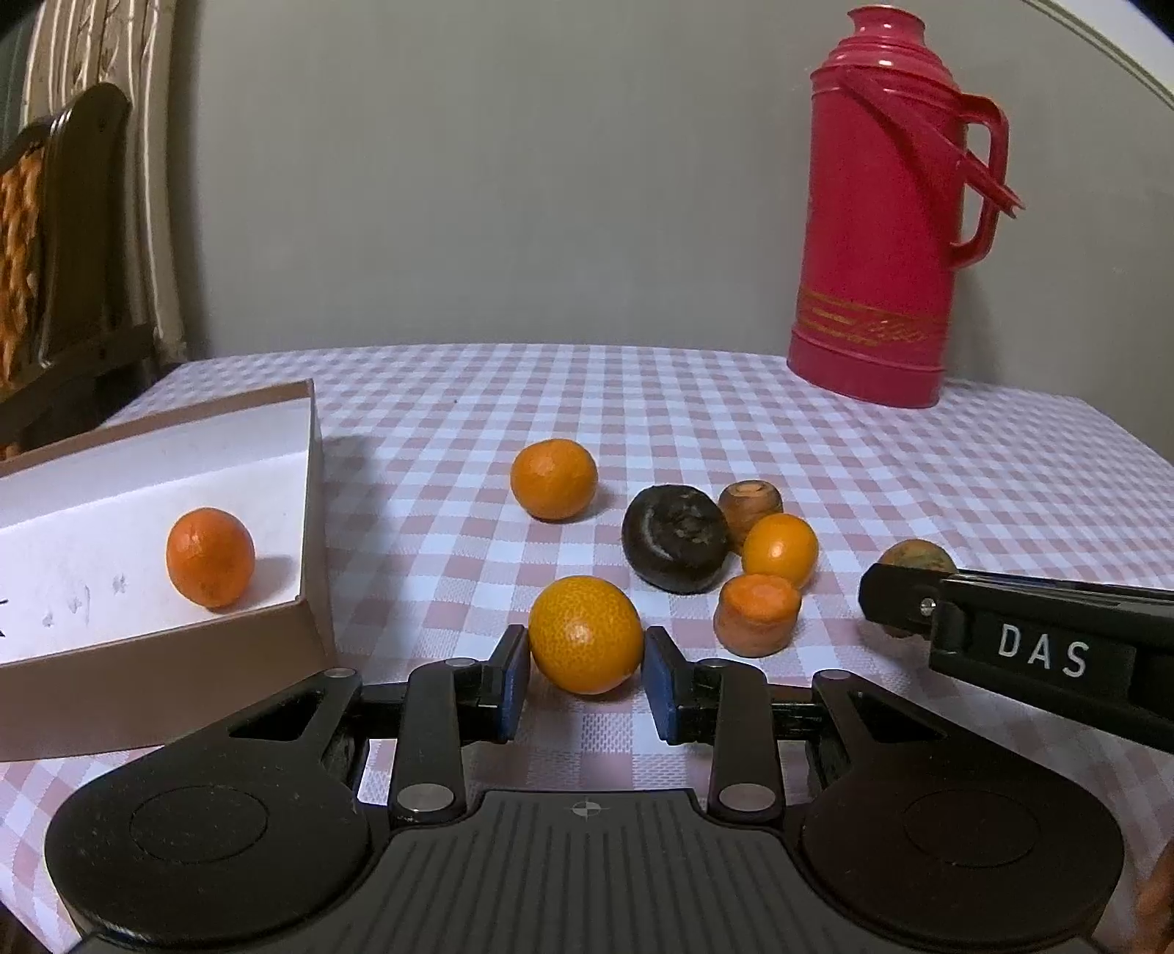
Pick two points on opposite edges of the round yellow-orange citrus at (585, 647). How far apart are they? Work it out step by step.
True span ~ 3.3 cm
Endpoints: (585, 576), (585, 694)
Span in pixels = 694 - 576 = 118 px
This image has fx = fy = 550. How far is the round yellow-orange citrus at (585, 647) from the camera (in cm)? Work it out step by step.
Depth = focal length * true span / span in pixels = 550 * 3.3 / 118 = 15.4 cm
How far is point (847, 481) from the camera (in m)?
0.289
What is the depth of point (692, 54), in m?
0.387
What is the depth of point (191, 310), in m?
0.540
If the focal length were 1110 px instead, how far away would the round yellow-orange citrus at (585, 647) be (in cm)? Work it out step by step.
Depth = focal length * true span / span in pixels = 1110 * 3.3 / 118 = 31.0 cm
